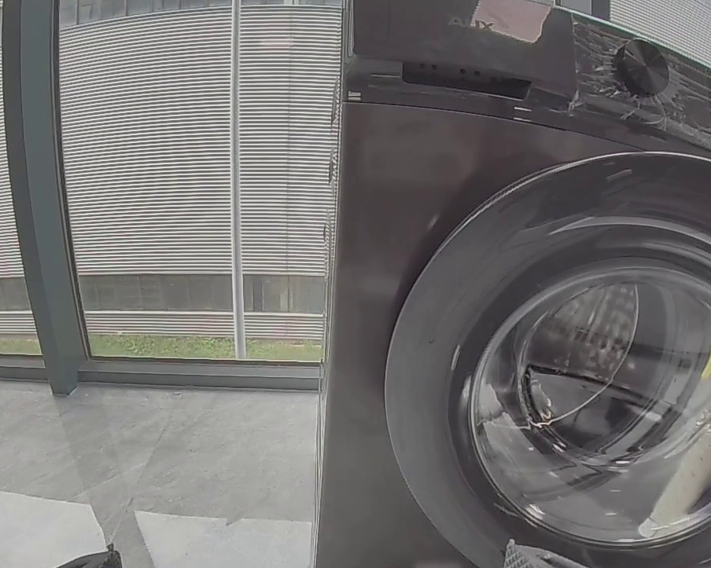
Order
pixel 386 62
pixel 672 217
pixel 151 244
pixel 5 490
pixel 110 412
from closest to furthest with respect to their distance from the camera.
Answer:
pixel 386 62
pixel 672 217
pixel 5 490
pixel 110 412
pixel 151 244

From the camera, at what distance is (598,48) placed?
1.156 ft

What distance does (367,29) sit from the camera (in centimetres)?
33.5

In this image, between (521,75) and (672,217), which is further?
(672,217)

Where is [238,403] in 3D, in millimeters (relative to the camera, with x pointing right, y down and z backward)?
(-336, 343, -1115)

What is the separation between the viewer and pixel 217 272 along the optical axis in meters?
1.156

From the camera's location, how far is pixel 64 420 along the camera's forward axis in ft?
3.028

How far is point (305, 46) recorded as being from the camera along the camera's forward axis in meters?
1.011

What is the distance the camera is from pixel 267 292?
1190 mm

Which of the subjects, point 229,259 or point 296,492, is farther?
point 229,259

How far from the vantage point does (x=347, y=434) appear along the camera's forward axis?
0.458 meters

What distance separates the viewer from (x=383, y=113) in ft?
1.190

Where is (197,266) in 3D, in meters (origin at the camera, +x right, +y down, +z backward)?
(-0.457, -0.059, -1.147)

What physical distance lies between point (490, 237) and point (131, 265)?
42.82 inches

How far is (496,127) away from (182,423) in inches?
39.34

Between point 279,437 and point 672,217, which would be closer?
point 672,217

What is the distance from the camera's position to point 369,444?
0.464 meters

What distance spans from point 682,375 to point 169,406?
45.97 inches

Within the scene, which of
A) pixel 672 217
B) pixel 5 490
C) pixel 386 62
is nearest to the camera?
pixel 386 62

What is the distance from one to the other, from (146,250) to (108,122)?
388 mm

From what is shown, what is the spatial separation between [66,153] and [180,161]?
35.7cm

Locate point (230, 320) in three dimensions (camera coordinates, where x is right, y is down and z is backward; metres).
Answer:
(-0.377, 0.105, -1.203)

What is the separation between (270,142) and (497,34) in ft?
2.705
